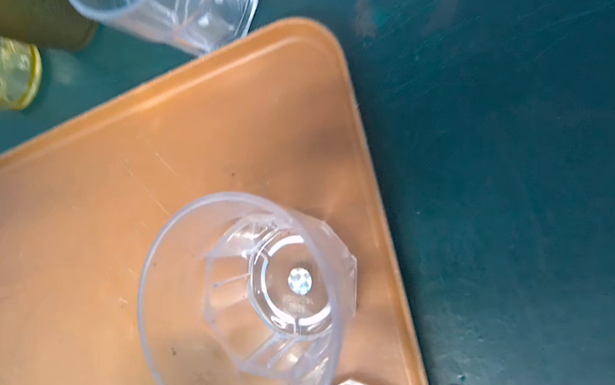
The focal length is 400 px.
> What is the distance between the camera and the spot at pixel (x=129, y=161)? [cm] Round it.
28 centimeters
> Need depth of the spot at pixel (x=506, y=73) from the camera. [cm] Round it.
21 centimeters
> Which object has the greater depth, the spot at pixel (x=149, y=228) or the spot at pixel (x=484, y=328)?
the spot at pixel (x=149, y=228)
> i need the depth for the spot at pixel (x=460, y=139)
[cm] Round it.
22 centimeters
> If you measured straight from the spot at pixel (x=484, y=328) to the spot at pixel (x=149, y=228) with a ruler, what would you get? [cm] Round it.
21 centimeters
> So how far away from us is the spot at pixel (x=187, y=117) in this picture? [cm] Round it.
27 centimeters
